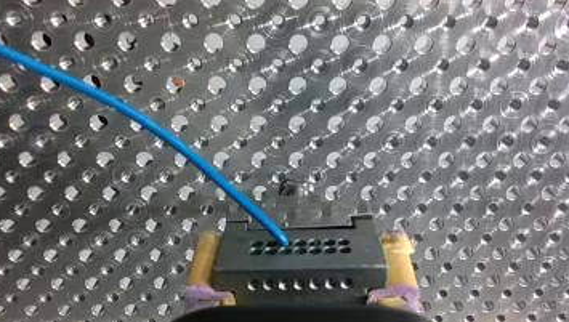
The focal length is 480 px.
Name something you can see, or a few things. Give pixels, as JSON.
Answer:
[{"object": "Connector", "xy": [300, 257]}]

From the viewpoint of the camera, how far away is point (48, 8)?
9.11 inches

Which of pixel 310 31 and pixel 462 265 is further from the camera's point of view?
pixel 462 265

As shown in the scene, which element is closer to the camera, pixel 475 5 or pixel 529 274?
pixel 475 5

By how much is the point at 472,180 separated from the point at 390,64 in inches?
3.24

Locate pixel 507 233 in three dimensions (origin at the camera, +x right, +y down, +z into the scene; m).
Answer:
(0.131, 0.043, 0.281)

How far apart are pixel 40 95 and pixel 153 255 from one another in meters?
0.107

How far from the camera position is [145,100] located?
9.79 inches

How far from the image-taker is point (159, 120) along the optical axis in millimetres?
253

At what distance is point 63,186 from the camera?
0.266 meters

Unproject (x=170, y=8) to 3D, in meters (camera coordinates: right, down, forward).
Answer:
(-0.053, -0.071, 0.232)

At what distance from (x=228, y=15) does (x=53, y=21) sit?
82 mm

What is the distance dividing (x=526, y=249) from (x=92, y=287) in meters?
0.263

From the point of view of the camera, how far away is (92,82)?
0.245m

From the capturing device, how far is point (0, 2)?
0.229 metres

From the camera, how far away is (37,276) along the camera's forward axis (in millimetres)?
288

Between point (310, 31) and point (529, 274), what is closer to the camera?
point (310, 31)

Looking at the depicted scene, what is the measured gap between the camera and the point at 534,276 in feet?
0.961
